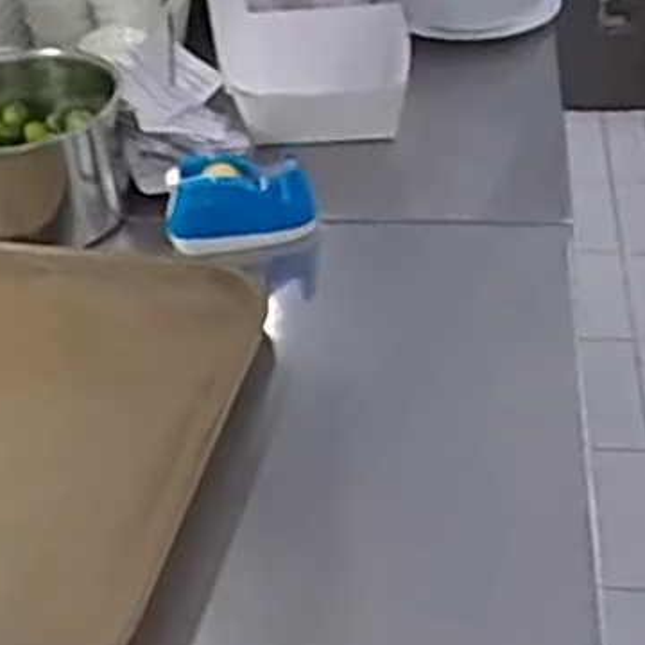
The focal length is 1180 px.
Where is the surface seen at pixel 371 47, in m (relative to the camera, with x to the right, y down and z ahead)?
(0.050, -0.280, 1.196)

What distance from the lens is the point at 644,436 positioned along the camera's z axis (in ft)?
6.64

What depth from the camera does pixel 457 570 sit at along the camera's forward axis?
3.087 ft

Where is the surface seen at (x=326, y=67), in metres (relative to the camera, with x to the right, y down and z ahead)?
(0.004, -0.267, 1.227)

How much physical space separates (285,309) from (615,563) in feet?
3.34

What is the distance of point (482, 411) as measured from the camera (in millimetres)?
944

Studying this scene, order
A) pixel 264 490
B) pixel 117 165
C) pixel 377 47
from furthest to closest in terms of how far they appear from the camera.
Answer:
pixel 377 47 > pixel 117 165 > pixel 264 490

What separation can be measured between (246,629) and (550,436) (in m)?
0.28

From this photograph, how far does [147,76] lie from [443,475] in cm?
43.6

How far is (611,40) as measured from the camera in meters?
2.78

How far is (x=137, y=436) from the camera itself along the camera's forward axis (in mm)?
783

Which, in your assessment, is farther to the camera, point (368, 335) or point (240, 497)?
point (368, 335)

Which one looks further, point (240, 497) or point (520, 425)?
point (520, 425)

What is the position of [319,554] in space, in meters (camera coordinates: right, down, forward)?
(-0.002, 0.181, 0.925)

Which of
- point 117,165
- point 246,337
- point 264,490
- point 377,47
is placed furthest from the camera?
point 377,47

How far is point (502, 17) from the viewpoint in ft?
3.98

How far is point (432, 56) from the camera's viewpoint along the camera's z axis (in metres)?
1.20

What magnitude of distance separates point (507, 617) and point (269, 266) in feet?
1.11

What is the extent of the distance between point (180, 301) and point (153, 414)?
11.6 cm

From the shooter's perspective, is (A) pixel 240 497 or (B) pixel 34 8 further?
(B) pixel 34 8

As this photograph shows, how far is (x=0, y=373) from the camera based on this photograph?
0.86 meters

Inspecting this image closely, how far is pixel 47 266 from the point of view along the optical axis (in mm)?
920

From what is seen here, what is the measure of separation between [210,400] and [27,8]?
69.7cm
